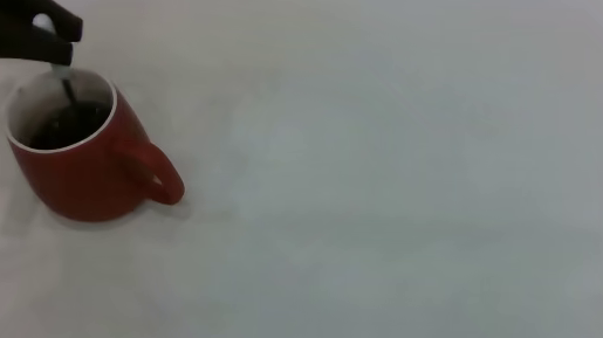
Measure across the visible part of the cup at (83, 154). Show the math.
Real size ≈ 9.8 cm
Opposite edges: (34, 191), (136, 117)
Apparent size = √((136 - 34)² + (191 - 117)²) = 126 px
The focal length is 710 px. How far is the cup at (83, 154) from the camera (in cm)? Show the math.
Distance from the camera = focal length × real size / apparent size = 710 × 9.8 / 126 = 55.2 cm
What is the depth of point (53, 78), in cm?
54.2
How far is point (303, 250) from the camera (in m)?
0.559
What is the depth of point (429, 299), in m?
0.536
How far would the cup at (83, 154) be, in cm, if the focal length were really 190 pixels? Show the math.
Distance from the camera = focal length × real size / apparent size = 190 × 9.8 / 126 = 14.8 cm
